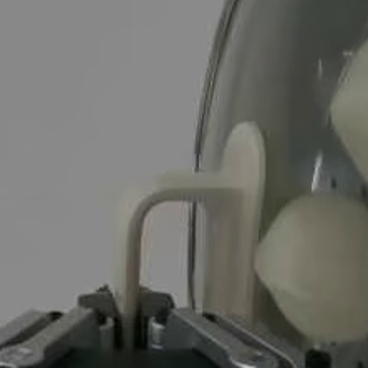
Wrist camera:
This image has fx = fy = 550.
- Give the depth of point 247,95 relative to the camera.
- 11.3 in
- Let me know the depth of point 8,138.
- 19.9 in
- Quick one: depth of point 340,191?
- 11.7 in
